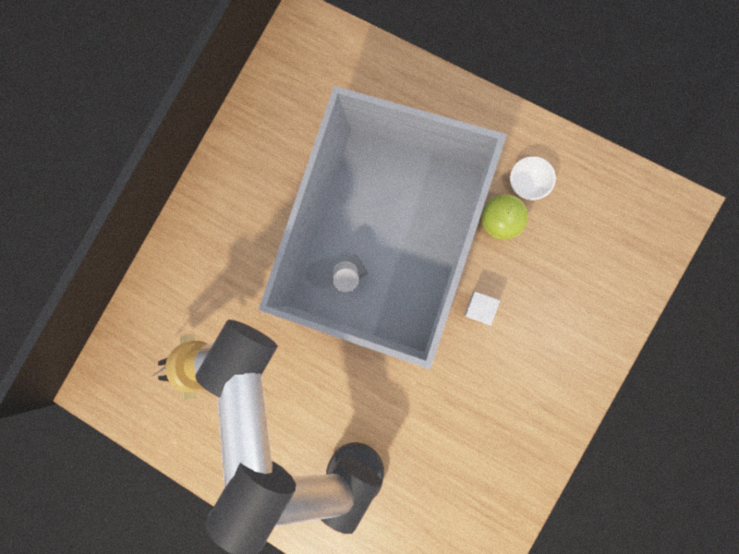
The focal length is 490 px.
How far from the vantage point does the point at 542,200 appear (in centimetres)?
94.7

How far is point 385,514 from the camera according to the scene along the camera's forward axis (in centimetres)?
93.6

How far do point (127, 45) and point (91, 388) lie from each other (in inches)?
55.02

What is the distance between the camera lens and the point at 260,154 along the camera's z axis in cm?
101.0

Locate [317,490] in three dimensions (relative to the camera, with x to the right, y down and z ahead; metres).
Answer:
(-0.076, 0.313, 0.715)

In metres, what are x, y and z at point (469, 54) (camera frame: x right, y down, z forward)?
(0.347, -0.771, 1.688)

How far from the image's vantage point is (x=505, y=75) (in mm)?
1670

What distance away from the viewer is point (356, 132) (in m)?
0.99

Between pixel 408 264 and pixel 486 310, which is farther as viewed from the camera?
pixel 408 264

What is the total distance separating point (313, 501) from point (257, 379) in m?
0.20

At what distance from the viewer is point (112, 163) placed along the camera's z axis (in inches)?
70.56

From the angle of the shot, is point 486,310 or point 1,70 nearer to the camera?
point 486,310

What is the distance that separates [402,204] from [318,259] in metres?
0.20

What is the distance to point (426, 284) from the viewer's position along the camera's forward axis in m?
0.95

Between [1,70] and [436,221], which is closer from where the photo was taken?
[436,221]

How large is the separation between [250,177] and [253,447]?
0.57m

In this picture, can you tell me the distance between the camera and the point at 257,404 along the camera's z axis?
0.67 m
